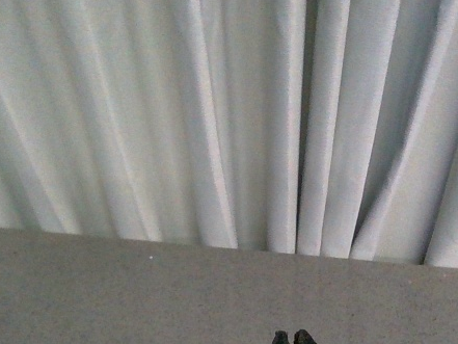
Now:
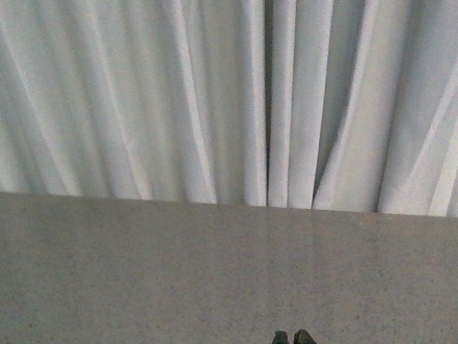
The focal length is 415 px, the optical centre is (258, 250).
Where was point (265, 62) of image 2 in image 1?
[302, 92]
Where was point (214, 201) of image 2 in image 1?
[234, 245]
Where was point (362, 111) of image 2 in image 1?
[419, 152]
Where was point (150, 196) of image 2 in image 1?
[159, 238]
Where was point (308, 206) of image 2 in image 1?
[346, 255]
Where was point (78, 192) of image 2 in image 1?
[77, 230]
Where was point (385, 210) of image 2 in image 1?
[438, 263]
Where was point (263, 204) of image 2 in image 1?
[291, 251]
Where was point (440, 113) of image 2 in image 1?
out of view
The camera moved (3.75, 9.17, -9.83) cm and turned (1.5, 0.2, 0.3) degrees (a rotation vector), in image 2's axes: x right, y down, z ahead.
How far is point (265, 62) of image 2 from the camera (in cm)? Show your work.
Match in image 1: (302, 92)
Lens distortion: small
With the camera's turn undone = (302, 92) rotated by (-1.5, -0.2, -0.3) degrees = (299, 104)
Shift in y = 104 - 62 = 42 px
Pixels from centre = 104 - 250 = -146 px
Depth = (focal length * move down - pixels from centre * move ahead) / shift = (415 * 9.17 - (-146) * (-9.83)) / 42 = (3805.55 - 1435.18) / 42 = 2370.37 / 42 = 56.4 cm
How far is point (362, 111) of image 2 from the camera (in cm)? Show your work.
Match in image 1: (419, 152)
Lens distortion: small
With the camera's turn undone = (419, 152) rotated by (-1.5, -0.2, -0.3) degrees = (416, 163)
Shift in x = 416 - 362 = 54 px
Pixels from centre = 416 - 258 = 158 px
Depth = (focal length * move right - pixels from centre * move ahead) / shift = (415 * 3.75 - 158 * (-9.83)) / 54 = (1556.25 - (-1553.14)) / 54 = 3109.39 / 54 = 57.6 cm
